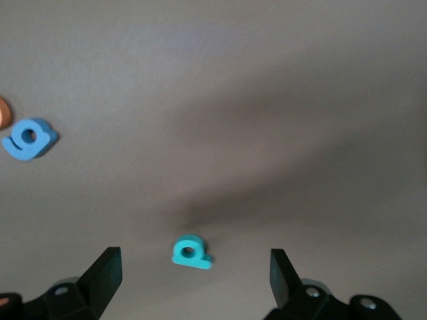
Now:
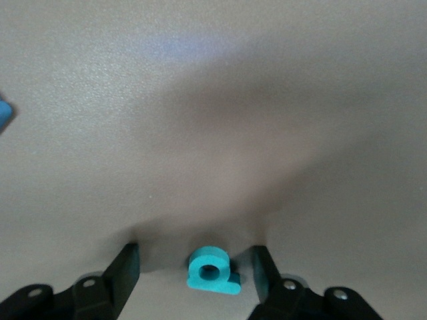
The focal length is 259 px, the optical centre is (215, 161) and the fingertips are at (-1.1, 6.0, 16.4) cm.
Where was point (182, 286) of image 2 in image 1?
[167, 261]
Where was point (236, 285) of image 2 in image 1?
[208, 262]
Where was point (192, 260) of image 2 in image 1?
[176, 243]
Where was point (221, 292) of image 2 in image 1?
[196, 267]
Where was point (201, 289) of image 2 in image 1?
[181, 264]
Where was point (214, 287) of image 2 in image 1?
[191, 263]
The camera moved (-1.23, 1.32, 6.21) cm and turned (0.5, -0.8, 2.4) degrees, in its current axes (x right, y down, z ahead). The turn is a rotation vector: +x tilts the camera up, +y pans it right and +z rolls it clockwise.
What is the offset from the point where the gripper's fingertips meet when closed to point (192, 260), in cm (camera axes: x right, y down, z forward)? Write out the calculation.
In image 1: (176, 243)
Lens distortion: small
With the camera's turn undone = (176, 243) rotated by (-0.5, 0.8, -2.4) degrees = (183, 247)
Disparity in y = 247 - 260 = -13 px
Pixels from centre = 247 - 161 = 86 px
Depth = (focal length * move down - pixels from centre * move ahead) / disparity = (259 * 1.32 - 86 * 6.21) / (-13) = (341.88 - 534.06) / (-13) = -192.18 / (-13) = 14.8 cm
Right of the camera = (x - centre x) * depth / focal length = (192 - 215) * 14.8 / 259 = -1.3 cm
Down from the camera = (y - centre y) * depth / focal length = (260 - 161) * 14.8 / 259 = 5.7 cm
Offset = (right, down, depth) - fingertips = (-1.3, 5.7, 14.8) - (-1.1, 6.0, 16.4) = (-0.2, -0.3, -1.6) cm
Between the fingers? yes
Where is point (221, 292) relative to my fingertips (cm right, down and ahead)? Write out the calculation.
In image 1: (196, 267)
Lens distortion: small
With the camera's turn undone = (196, 267) rotated by (-0.5, 0.8, -2.4) degrees = (204, 270)
Disparity in y = 270 - 292 = -22 px
Pixels from centre = 270 - 161 = 109 px
Depth = (focal length * move down - pixels from centre * move ahead) / disparity = (259 * 1.32 - 109 * 6.21) / (-22) = (341.88 - 676.89) / (-22) = -335.01 / (-22) = 15.2 cm
Right of the camera = (x - centre x) * depth / focal length = (221 - 215) * 15.2 / 259 = 0.4 cm
Down from the camera = (y - centre y) * depth / focal length = (292 - 161) * 15.2 / 259 = 7.7 cm
Offset = (right, down, depth) - fingertips = (0.4, 7.7, 15.2) - (-1.1, 6.0, 16.4) = (1.5, 1.7, -1.2) cm
Between the fingers? maybe
